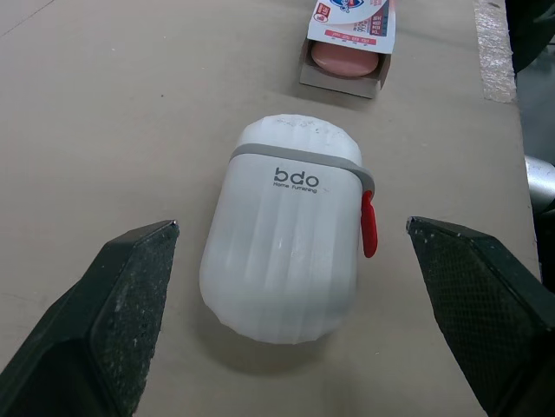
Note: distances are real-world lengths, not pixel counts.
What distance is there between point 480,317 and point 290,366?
90 millimetres

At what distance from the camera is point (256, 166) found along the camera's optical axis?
0.15 metres

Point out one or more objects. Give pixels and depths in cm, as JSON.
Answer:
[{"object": "pink soap bar", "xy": [347, 60], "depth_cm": 22.8}, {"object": "case", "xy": [284, 260], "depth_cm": 12.5}]

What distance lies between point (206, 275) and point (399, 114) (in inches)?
7.24

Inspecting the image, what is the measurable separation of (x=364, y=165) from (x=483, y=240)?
13.9 cm

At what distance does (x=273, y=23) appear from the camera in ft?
0.93

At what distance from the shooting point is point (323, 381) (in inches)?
5.37

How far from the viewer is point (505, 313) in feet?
0.21

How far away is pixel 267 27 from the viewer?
0.921 ft

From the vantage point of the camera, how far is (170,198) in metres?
0.19

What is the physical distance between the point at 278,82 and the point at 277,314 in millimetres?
183

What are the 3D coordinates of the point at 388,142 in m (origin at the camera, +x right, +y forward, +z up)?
(0.072, 0.222, 0.043)

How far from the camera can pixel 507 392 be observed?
0.06m

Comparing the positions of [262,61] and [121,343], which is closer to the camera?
[121,343]

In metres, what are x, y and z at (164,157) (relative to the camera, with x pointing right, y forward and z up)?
(-0.068, 0.202, 0.030)

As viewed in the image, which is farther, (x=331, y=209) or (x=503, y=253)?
(x=331, y=209)

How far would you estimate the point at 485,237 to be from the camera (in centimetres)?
7.4

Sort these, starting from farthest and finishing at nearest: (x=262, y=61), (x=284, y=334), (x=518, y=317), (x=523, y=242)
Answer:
(x=262, y=61) > (x=523, y=242) > (x=284, y=334) > (x=518, y=317)
